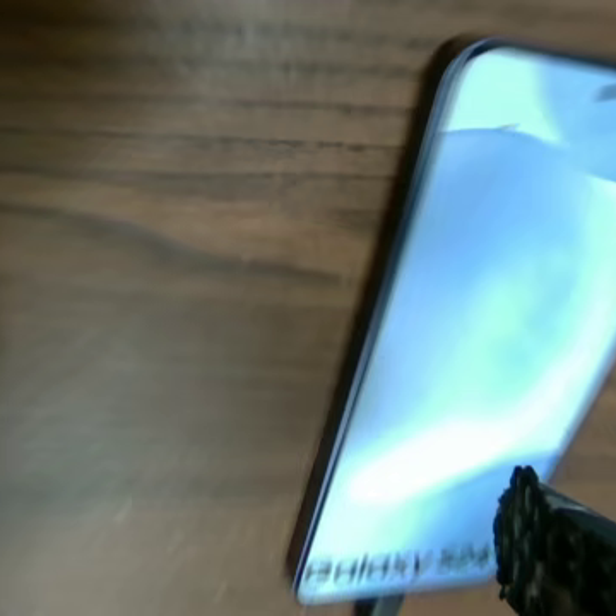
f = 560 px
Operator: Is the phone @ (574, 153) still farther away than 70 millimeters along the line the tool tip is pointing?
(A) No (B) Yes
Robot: A
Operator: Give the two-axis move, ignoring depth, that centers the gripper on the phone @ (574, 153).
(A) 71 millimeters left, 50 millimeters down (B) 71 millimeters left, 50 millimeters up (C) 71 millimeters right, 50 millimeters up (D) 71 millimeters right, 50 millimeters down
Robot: C
